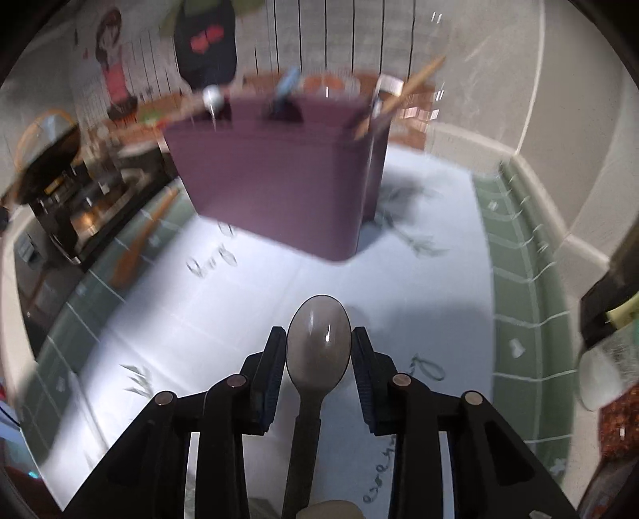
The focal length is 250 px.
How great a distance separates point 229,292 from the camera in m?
0.179

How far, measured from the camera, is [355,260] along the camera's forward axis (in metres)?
0.195

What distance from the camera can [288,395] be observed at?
13.1cm

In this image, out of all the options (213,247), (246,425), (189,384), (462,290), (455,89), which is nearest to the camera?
(246,425)

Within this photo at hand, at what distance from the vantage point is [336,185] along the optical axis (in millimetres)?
135

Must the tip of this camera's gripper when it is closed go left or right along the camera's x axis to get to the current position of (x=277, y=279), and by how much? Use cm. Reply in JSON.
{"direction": "left", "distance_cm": 3.2}

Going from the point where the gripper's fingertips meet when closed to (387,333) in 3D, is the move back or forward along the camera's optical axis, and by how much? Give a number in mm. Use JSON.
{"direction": "forward", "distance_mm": 26}

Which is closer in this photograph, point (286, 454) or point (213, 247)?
point (286, 454)

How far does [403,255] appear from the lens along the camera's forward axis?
0.196 meters

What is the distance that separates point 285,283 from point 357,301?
5.5cm

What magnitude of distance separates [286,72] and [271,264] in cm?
32.7

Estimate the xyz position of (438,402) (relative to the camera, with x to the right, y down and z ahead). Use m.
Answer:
(0.040, 0.044, 0.067)

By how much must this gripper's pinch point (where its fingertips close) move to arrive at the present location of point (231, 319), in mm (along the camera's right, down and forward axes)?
(-62, -3, 35)

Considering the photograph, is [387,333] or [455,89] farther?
[455,89]

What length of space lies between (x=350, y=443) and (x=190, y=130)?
0.765ft

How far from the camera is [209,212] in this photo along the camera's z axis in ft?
0.735

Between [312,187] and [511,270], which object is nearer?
[312,187]

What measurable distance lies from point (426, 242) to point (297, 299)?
0.125 meters

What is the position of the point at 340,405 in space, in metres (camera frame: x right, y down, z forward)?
(0.013, 0.077, 0.127)

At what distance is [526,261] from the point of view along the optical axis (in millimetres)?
182

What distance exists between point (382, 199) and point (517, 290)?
0.165 metres

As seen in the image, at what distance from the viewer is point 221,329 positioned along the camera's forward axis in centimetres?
15.8

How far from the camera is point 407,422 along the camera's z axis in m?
0.057

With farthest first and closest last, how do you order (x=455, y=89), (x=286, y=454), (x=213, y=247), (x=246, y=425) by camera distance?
(x=455, y=89) > (x=213, y=247) > (x=286, y=454) > (x=246, y=425)

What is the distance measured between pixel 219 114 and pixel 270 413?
0.841 feet

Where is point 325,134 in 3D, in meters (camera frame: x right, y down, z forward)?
(0.004, -0.070, 0.112)

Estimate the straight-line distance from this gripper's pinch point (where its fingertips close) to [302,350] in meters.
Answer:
0.016
